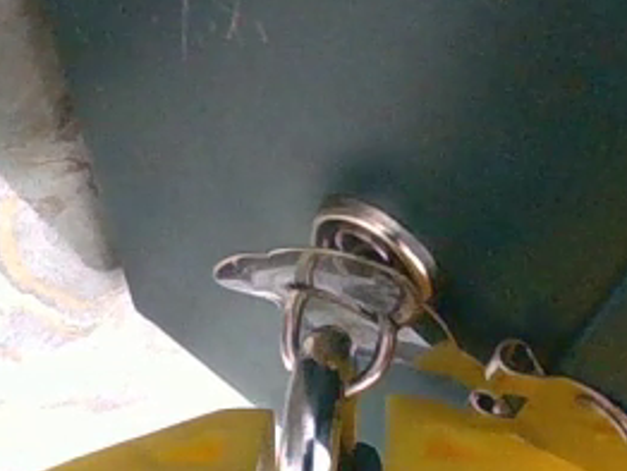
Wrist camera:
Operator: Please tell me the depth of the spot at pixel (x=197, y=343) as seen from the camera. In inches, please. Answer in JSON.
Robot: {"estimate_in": 6.0}
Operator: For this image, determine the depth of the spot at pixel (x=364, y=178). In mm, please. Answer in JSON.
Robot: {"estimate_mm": 84}
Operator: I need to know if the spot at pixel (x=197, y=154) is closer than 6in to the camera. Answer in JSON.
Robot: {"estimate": true}
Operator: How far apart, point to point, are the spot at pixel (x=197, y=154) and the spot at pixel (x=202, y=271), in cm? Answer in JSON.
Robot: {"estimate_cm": 2.9}
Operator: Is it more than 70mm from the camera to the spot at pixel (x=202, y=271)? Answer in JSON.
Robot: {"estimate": true}
